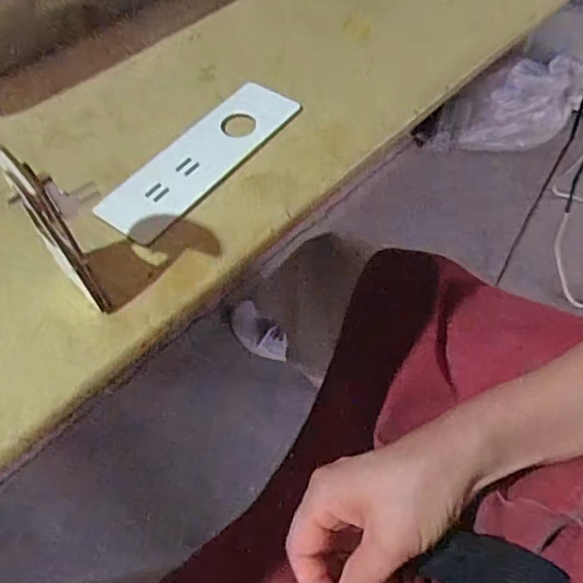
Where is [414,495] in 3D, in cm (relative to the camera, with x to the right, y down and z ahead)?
(6.9, 11.5, 31.9)

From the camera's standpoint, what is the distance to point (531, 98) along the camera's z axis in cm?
127.9

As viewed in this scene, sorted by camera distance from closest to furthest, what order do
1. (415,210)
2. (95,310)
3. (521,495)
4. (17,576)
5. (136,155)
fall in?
(95,310)
(521,495)
(136,155)
(17,576)
(415,210)

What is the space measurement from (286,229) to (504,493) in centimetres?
20.7

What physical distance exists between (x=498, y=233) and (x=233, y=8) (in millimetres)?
960

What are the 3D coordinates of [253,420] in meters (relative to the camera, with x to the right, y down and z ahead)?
(-0.070, 0.236, 1.035)

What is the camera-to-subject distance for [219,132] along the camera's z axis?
1.199 ft

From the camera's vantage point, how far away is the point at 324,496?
1.108ft

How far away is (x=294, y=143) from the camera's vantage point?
36.2 cm

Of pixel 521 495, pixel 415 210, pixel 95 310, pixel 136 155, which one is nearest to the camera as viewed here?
pixel 95 310

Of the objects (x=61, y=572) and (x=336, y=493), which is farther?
(x=61, y=572)

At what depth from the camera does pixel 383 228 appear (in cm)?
124.9

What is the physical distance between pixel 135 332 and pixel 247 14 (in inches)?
11.35

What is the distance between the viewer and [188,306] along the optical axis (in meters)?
0.301

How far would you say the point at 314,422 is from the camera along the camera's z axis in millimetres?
526

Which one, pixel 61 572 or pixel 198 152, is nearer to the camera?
pixel 198 152

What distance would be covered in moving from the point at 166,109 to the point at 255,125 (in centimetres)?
6.4

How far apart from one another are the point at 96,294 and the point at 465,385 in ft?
1.066

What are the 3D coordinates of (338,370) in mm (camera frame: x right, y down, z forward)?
(45, 75, 538)

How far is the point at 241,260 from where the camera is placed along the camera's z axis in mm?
313

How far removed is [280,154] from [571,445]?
239 mm

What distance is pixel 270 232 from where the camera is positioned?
323 mm

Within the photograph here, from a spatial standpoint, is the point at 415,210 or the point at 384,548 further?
the point at 415,210
